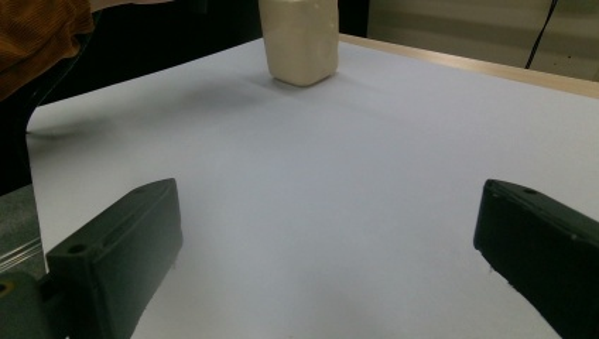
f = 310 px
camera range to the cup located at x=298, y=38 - 37.5cm
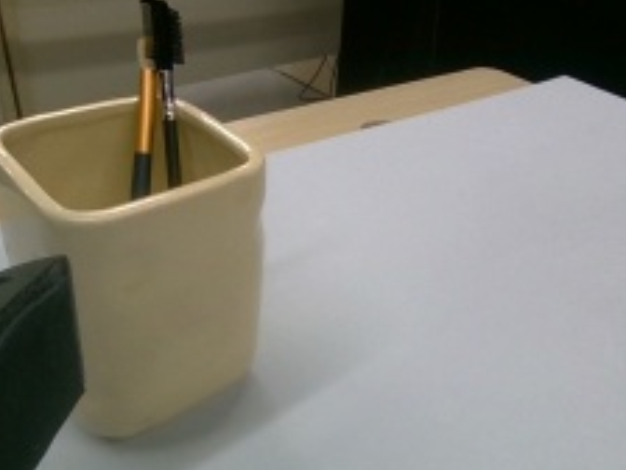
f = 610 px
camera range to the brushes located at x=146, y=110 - 25.1cm
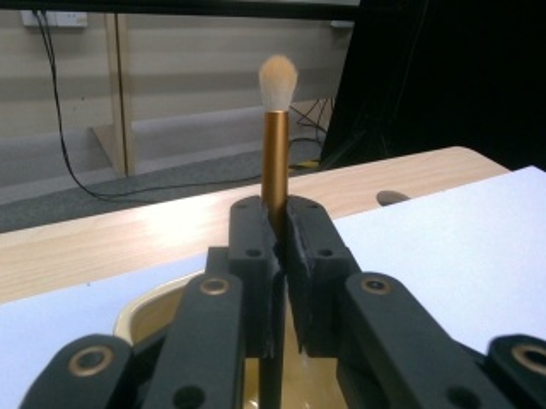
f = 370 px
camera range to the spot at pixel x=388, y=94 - 140.7cm
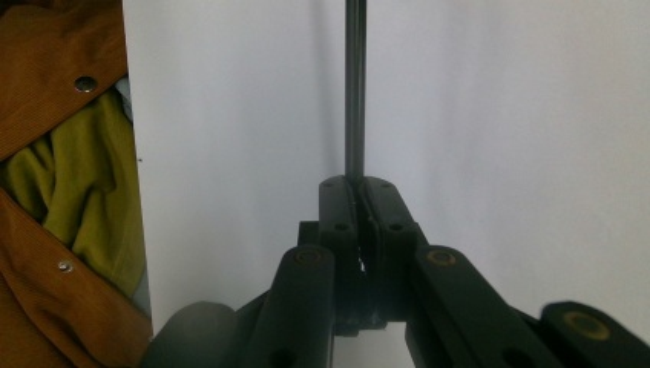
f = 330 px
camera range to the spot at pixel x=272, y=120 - 17.7cm
